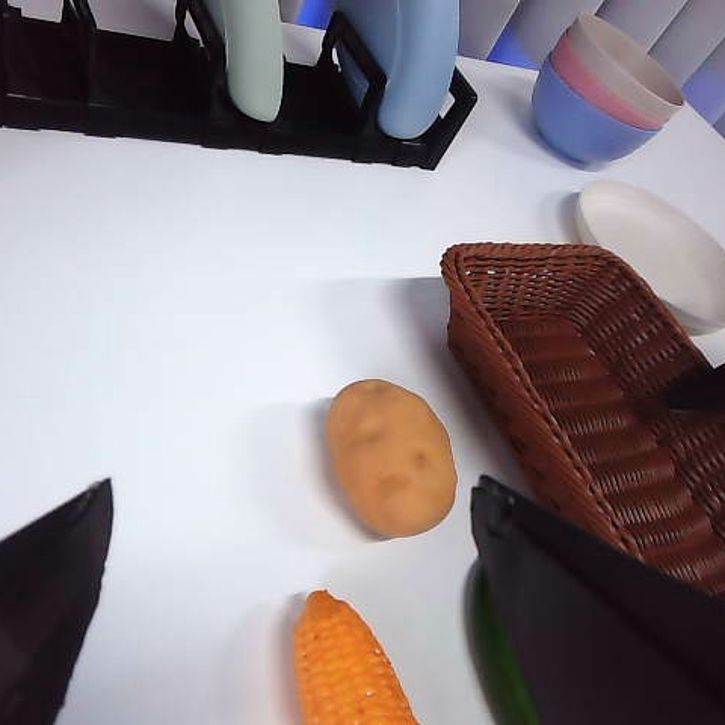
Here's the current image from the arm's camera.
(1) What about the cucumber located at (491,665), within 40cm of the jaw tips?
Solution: Yes.
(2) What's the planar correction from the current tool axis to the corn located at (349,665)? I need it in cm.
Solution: To center the corn located at (349,665) on the tool axis, the gripper moves 2.2cm to the right and 14.1cm down.
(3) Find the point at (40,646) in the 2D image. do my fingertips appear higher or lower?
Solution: The fingertips are higher in the 2D image.
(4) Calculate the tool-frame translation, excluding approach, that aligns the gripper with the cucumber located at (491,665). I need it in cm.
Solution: Shift 9.7cm to the right and 18.6cm down.
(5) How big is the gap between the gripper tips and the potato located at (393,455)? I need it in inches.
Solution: The potato located at (393,455) is 8.7in away.
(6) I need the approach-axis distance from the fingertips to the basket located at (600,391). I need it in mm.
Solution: Approx. 352mm.
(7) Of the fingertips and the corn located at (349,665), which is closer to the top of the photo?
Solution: The fingertips are closer to the top edge than the corn located at (349,665).
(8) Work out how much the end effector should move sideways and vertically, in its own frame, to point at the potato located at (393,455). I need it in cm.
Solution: Aligning the claw with the potato located at (393,455) in the tool frame takes 5.0cm to the right and 9.3cm down.
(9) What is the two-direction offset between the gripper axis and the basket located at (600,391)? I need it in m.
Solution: Move the gripper 0.225m to the right and 0.125m down.
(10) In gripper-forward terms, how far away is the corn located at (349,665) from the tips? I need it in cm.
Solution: I'd say 10.4cm.
